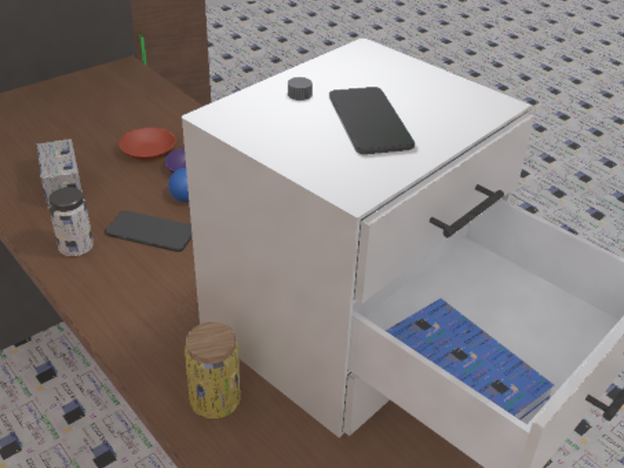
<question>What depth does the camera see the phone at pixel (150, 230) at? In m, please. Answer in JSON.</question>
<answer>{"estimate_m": 1.38}</answer>
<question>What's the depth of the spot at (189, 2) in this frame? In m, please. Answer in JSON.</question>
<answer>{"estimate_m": 2.46}</answer>
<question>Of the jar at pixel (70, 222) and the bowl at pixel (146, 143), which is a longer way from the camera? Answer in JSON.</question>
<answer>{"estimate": "bowl"}</answer>
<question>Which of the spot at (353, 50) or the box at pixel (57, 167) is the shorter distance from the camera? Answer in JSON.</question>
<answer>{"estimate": "spot at (353, 50)"}</answer>
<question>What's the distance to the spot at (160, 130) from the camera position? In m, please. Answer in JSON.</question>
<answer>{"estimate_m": 1.63}</answer>
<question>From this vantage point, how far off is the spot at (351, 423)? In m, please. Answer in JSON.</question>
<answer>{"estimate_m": 1.03}</answer>
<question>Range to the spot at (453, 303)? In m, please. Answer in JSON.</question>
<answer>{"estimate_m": 1.07}</answer>
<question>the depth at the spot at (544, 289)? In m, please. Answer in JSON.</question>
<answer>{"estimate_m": 1.10}</answer>
